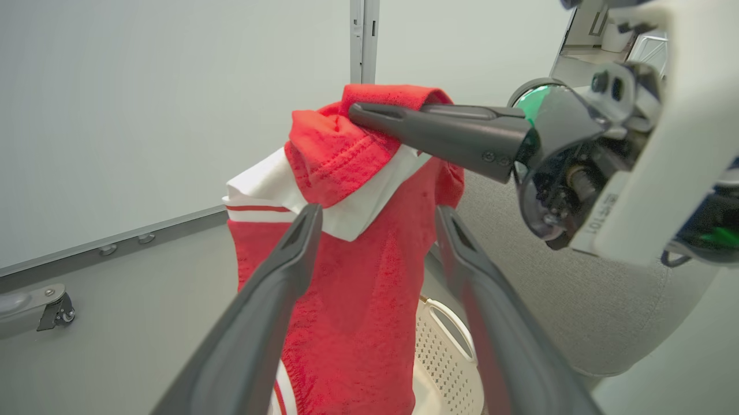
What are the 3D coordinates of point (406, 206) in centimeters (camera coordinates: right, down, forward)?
(2.2, -0.8, 17.4)

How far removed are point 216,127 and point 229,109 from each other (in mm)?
53

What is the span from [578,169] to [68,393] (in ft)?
2.65

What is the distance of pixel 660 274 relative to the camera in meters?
0.34

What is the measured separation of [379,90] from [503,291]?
0.12m

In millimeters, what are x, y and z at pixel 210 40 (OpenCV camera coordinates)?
(-332, -375, 567)

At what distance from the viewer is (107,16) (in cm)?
46.4

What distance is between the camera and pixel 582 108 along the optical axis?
4.40 inches

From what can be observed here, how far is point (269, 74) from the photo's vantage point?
66.5 cm

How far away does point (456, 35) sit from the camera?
87.4 cm

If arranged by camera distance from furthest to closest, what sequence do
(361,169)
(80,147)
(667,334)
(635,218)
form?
(80,147) → (667,334) → (361,169) → (635,218)

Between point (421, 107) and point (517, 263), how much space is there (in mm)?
404

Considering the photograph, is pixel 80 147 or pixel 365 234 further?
pixel 80 147

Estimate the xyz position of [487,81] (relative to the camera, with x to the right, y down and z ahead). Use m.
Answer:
(0.446, -0.530, 1.060)

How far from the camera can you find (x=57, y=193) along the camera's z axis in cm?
56.0

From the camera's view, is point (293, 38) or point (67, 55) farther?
point (293, 38)

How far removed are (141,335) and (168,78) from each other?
54.3 centimetres

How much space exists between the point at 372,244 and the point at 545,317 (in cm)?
40.8

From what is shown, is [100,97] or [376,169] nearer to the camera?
[376,169]

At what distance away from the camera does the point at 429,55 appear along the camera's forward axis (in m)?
0.86

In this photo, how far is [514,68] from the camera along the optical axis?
109.9cm

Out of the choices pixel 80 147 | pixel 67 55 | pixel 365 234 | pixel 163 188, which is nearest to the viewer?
pixel 365 234

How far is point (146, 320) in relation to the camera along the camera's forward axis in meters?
0.60
